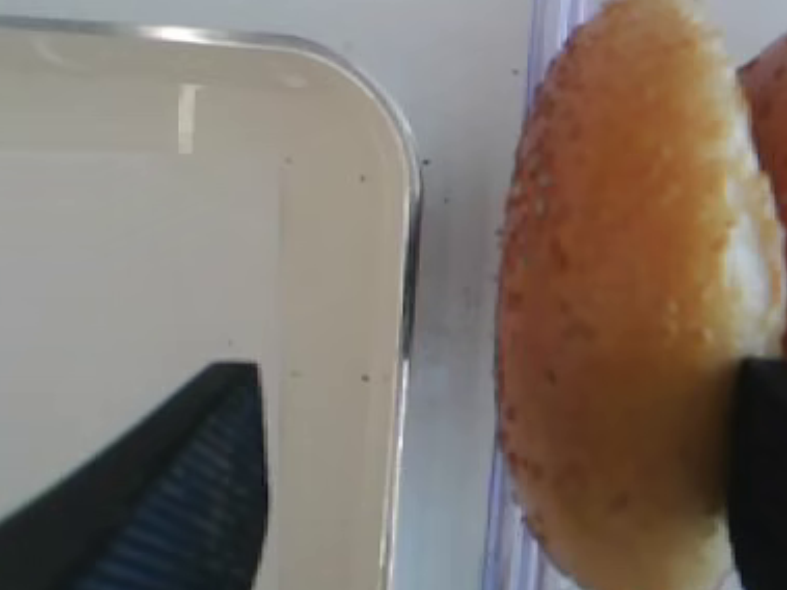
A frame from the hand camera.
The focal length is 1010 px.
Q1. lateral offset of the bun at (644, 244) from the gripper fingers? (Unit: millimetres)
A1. right 17 millimetres

